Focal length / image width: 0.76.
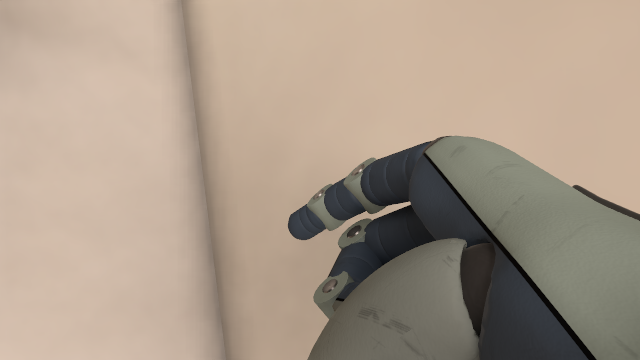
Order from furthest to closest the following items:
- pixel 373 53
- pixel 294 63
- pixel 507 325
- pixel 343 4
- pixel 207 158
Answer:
pixel 207 158 → pixel 294 63 → pixel 343 4 → pixel 373 53 → pixel 507 325

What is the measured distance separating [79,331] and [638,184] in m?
0.357

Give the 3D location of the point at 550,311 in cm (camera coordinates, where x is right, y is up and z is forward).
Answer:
(2.9, -1.7, 6.3)

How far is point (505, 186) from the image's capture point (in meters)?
0.088

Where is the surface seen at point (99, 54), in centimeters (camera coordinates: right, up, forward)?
(-19.8, 11.3, 44.0)

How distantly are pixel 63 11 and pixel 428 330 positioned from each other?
45.9 centimetres

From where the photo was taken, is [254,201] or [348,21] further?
[254,201]

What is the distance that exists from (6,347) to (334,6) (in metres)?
0.330

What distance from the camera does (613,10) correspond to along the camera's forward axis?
254 millimetres

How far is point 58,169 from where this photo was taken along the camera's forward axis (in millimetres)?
375

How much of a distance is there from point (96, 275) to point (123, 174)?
9.0 centimetres

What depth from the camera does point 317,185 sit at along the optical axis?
37.7 cm

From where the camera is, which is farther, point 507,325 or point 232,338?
point 232,338

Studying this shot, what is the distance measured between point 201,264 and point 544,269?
1.320 feet

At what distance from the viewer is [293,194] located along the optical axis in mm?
393

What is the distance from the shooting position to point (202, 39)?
50.7 centimetres

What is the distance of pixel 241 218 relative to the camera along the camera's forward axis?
43.2cm

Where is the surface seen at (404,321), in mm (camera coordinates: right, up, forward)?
(13, -22, 78)

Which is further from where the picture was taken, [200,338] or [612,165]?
[200,338]

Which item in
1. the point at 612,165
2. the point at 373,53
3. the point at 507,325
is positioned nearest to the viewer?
the point at 507,325

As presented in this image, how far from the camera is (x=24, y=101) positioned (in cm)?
37.4

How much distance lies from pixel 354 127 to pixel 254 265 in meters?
0.147

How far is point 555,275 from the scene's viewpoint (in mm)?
66
